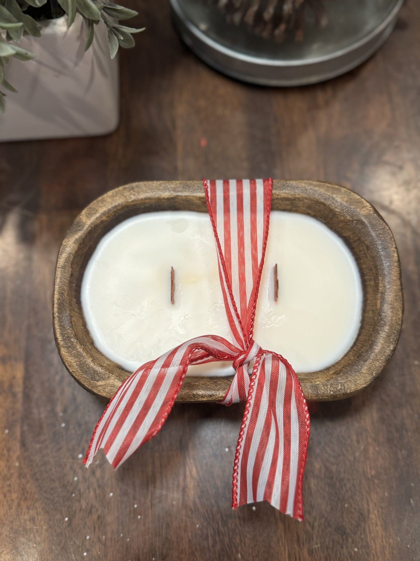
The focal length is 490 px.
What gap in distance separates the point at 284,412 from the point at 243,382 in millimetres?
37

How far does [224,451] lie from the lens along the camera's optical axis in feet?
1.40

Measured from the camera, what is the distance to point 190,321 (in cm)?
39

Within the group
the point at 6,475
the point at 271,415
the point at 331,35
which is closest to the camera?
the point at 271,415

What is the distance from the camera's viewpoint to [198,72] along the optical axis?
1.77ft

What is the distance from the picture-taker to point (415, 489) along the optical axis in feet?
1.36

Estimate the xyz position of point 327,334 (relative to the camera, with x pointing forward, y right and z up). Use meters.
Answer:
(0.38, 0.09, -0.04)

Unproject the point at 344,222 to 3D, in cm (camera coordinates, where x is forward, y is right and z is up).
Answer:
(39, 11, 5)

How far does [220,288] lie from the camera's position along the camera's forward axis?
0.40 metres

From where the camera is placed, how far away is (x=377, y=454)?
1.39 ft

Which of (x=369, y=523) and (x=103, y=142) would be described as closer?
(x=369, y=523)

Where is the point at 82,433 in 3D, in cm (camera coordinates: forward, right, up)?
(43, -11, -14)

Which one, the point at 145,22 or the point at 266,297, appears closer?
the point at 266,297

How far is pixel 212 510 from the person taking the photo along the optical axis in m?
0.41

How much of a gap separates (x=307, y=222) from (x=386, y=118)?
0.21 metres

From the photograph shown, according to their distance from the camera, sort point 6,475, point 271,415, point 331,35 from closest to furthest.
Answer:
1. point 271,415
2. point 6,475
3. point 331,35

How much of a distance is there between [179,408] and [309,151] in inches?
11.6

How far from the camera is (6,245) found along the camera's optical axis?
19.2 inches

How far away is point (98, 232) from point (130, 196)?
39mm

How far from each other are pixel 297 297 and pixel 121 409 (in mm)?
161

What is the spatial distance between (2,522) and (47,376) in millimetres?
124

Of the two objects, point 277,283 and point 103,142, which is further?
point 103,142

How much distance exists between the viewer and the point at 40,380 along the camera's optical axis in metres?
0.45
